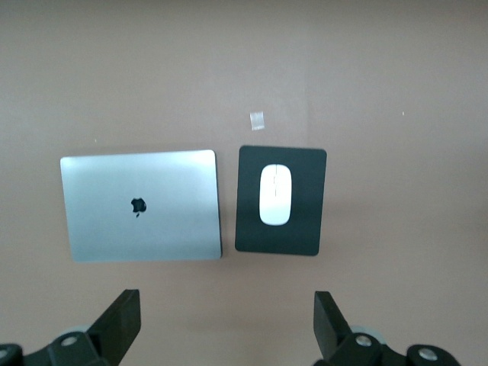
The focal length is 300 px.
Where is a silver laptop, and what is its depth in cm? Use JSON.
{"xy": [138, 206], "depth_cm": 57.4}
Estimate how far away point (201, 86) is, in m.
0.547
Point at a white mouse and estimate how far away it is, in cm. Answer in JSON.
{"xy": [275, 186], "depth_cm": 56.3}
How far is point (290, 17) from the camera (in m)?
0.524
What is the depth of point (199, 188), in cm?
56.3
